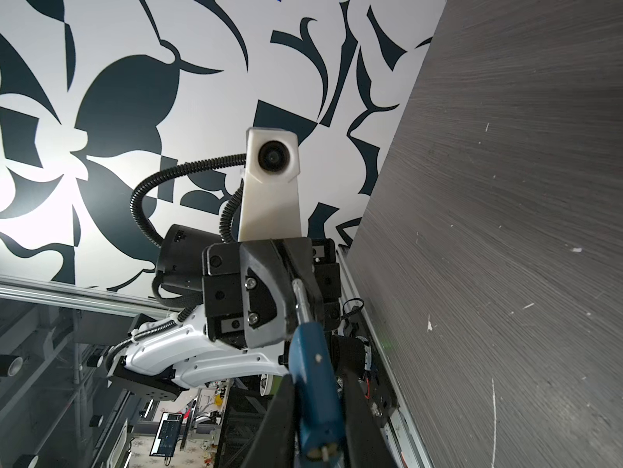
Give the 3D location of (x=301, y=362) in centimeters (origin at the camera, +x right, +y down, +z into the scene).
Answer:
(-0.3, 4.1, 9.0)

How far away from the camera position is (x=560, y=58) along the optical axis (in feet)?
0.82

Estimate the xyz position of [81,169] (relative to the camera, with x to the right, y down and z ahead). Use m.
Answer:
(-0.480, -0.126, 0.565)

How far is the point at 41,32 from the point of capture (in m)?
0.47

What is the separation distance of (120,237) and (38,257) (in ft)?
0.64

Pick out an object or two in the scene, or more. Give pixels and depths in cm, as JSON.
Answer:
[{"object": "blue padlock", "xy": [313, 376], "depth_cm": 8.4}]

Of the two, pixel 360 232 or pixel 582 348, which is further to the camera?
pixel 360 232

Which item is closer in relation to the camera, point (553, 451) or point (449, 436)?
point (553, 451)

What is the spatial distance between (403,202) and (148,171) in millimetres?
537

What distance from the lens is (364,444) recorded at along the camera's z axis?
2.45 inches

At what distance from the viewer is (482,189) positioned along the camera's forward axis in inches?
12.03

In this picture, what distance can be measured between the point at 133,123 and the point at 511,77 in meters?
0.64

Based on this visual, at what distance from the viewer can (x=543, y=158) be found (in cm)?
24.5

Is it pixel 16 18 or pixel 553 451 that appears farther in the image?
pixel 16 18

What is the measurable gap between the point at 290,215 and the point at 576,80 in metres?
0.29

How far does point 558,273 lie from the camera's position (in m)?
0.21

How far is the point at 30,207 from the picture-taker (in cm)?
58.4

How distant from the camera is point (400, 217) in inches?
18.21
